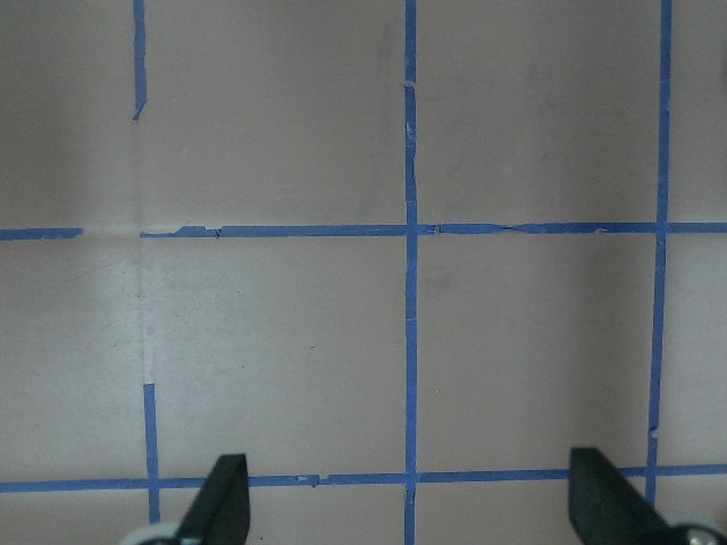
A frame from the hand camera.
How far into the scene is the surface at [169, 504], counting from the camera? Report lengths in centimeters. 50.8 cm
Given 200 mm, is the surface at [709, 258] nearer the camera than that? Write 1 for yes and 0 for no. 0
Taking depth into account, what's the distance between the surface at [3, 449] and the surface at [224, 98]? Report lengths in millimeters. 392 mm
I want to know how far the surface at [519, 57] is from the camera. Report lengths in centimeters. 48.5 cm
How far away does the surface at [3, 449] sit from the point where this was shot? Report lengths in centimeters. 49.9 cm
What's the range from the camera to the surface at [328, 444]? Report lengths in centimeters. 50.9 cm
